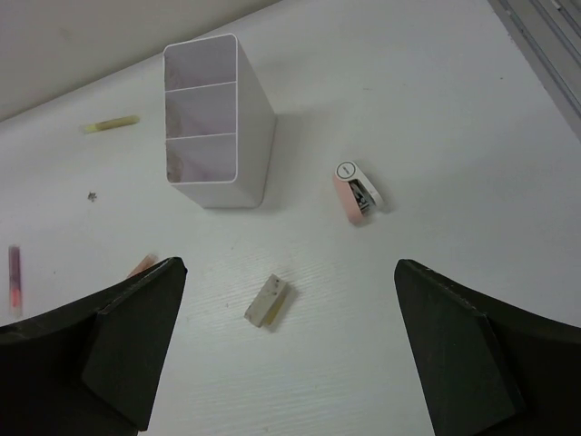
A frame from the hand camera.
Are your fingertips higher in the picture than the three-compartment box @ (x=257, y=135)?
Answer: no
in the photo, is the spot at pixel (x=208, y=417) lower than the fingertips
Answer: yes
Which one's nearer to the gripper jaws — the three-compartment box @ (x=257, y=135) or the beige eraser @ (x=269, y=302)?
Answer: beige eraser
